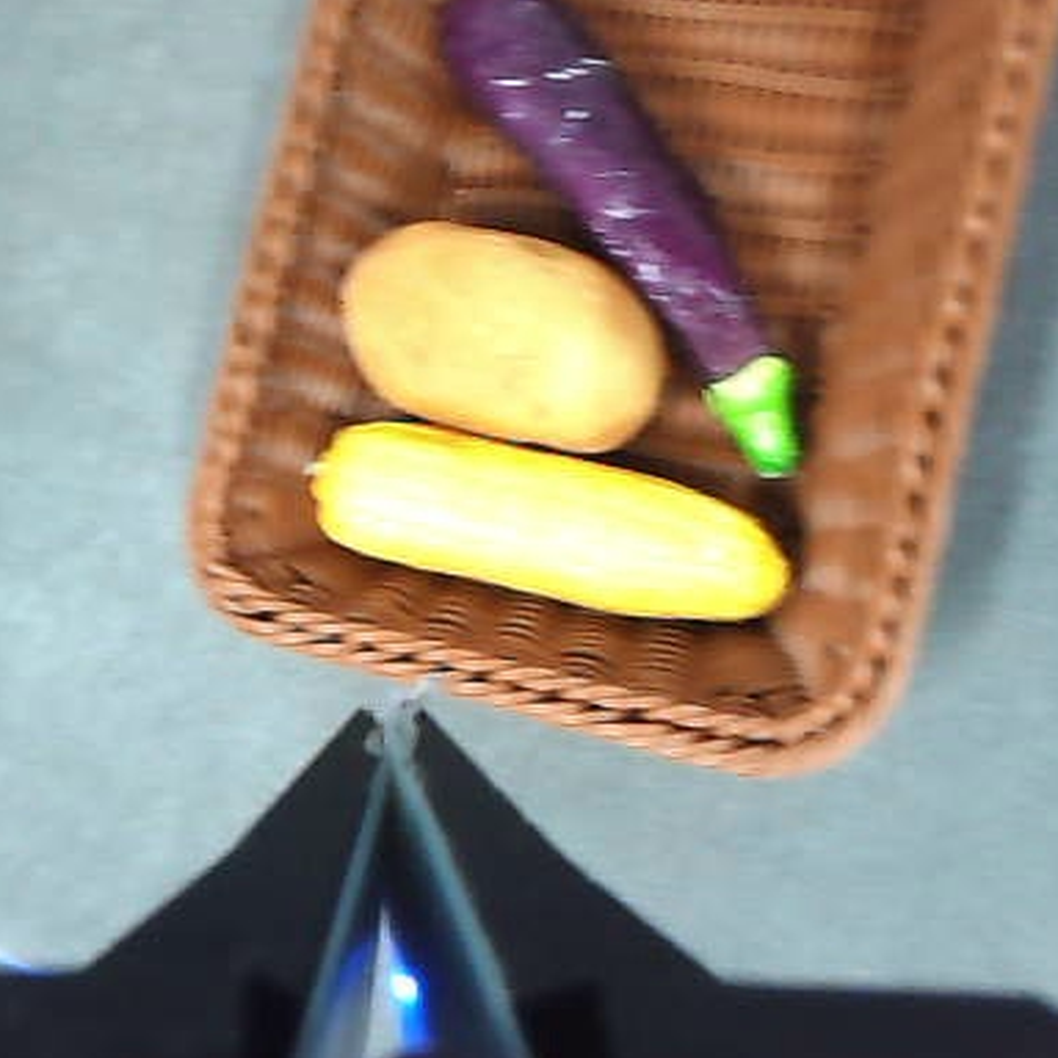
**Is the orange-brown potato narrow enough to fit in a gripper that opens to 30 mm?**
no

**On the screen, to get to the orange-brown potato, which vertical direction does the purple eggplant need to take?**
down

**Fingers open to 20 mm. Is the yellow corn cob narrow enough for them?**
no

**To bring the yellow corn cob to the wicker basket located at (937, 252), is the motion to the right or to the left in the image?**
right

